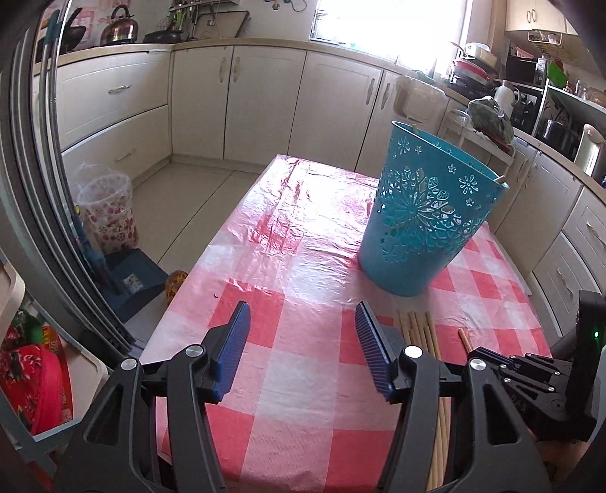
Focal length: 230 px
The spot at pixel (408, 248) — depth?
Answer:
20.0 centimetres.
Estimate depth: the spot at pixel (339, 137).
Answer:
107.8 centimetres.
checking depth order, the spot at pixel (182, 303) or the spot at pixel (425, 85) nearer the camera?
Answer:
The spot at pixel (182, 303).
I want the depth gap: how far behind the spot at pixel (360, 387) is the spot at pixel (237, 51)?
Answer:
66.0 centimetres.
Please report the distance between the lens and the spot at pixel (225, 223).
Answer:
26.1 centimetres.
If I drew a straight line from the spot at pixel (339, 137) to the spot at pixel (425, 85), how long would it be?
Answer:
51.5 centimetres.
